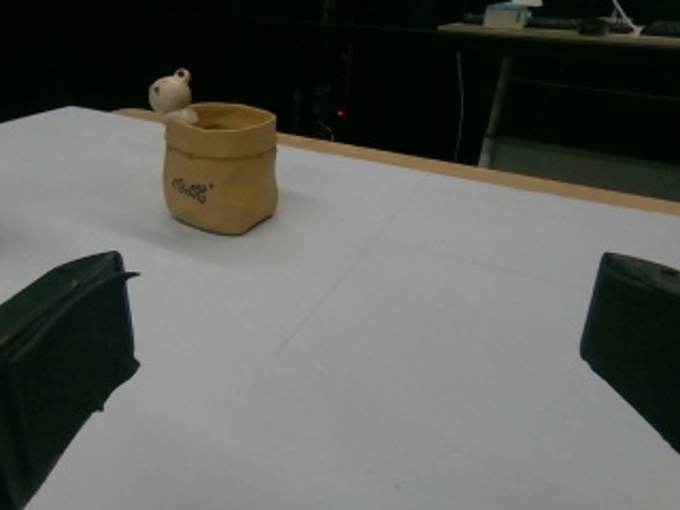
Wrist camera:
In this picture, how far from the camera is the spot at (287,124)? (in millimeters) 1750 mm
Is the distance from the camera to the spot at (523,394) greater than the distance to the spot at (296,166)? (Y/N) N
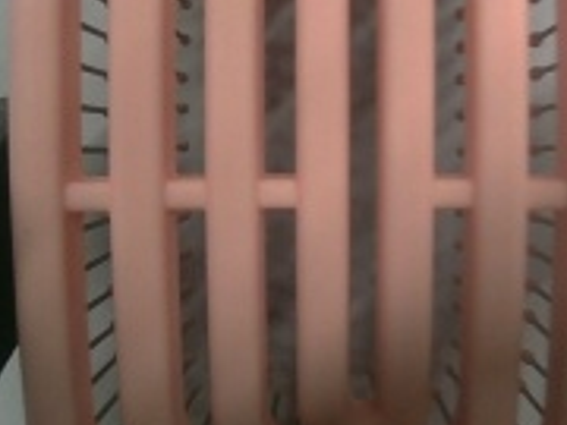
In this picture, how far from the camera is the spot at (480,67)? (in millimeters) 70 mm
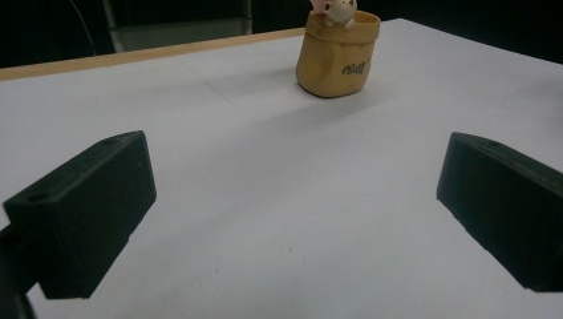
In this picture, how far from the camera is the spot at (213,225)? (in millimeters) 174 mm
